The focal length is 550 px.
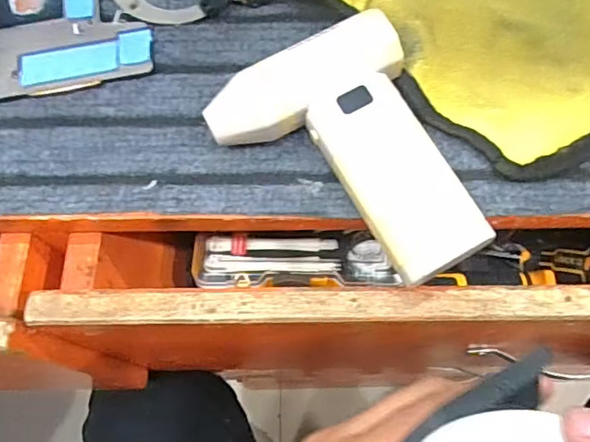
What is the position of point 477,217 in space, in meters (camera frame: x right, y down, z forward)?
(0.088, -0.001, 0.256)

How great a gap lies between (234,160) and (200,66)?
66 mm

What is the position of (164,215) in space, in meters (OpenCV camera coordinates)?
(-0.067, -0.003, 0.295)

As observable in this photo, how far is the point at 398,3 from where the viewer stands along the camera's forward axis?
0.307 meters

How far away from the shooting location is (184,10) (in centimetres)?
34.0

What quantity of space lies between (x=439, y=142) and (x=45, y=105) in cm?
22.2

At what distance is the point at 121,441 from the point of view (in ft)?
1.586

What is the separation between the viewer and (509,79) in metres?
0.302

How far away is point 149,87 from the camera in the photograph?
32.3 cm

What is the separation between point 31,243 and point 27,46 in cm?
11.5

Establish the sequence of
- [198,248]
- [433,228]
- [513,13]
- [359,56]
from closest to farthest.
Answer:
1. [433,228]
2. [359,56]
3. [513,13]
4. [198,248]

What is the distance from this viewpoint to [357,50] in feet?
0.922

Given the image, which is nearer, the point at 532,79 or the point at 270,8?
the point at 532,79

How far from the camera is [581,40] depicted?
0.302 meters

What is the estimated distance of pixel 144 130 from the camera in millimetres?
314

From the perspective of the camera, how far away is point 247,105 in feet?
0.925

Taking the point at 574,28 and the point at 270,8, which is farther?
the point at 270,8

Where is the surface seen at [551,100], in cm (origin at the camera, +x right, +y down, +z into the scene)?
(14.3, -6.7, 29.6)

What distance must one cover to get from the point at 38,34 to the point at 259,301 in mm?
208

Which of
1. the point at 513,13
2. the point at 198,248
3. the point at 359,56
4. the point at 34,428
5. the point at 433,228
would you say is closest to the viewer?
the point at 433,228

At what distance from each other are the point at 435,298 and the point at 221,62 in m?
0.183

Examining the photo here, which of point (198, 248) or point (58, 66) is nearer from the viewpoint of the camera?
point (58, 66)

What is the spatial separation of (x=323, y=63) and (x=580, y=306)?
177 mm
